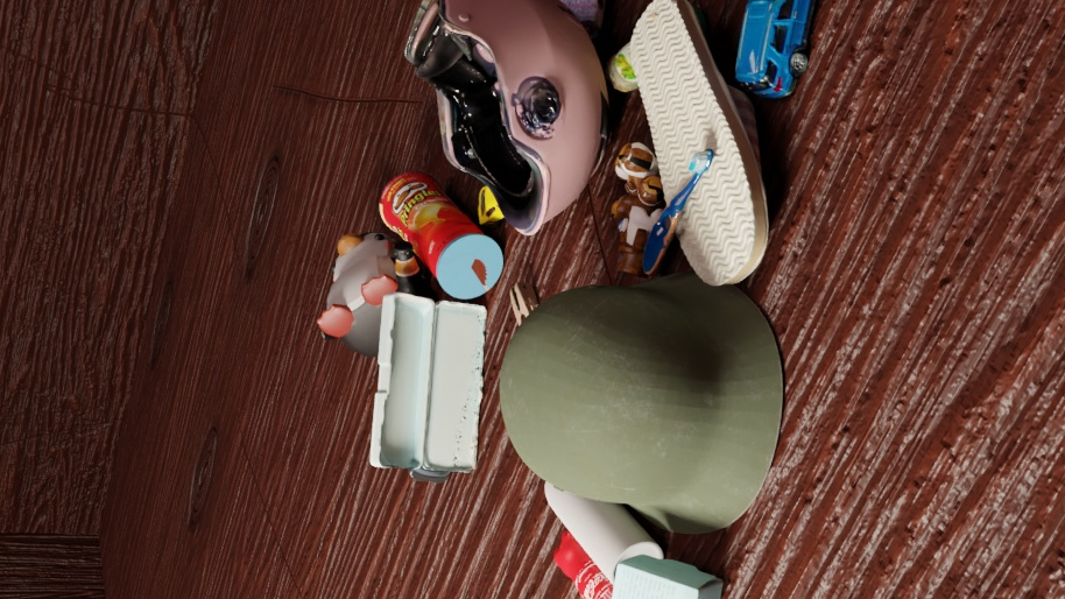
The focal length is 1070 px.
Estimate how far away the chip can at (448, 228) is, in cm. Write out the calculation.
Edge pixels: (386, 183), (492, 288)
Actual size across the view: about 18.2 cm
Size in pixels = sqrt((492 - 386)^2 + (288 - 183)^2) = 149 px
Distance from the camera = focal length * actual size / size in pixels = 1070 * 18.2 / 149 = 130.7 cm
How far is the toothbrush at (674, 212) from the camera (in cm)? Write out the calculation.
Edge pixels: (709, 148), (643, 271)
Actual size across the view: about 11.4 cm
Size in pixels = sqrt((709 - 643)^2 + (271 - 148)^2) = 140 px
Distance from the camera = focal length * actual size / size in pixels = 1070 * 11.4 / 140 = 87.1 cm
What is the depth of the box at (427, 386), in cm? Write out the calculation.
Edge pixels: (436, 301), (423, 475)
Actual size across the view: about 20.0 cm
Size in pixels = sqrt((436 - 423)^2 + (475 - 301)^2) = 174 px
Distance from the camera = focal length * actual size / size in pixels = 1070 * 20.0 / 174 = 123.0 cm
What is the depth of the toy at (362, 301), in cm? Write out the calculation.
Edge pixels: (387, 237), (348, 348)
Actual size across the view: about 15.9 cm
Size in pixels = sqrt((387 - 348)^2 + (348 - 237)^2) = 118 px
Distance from the camera = focal length * actual size / size in pixels = 1070 * 15.9 / 118 = 144.2 cm
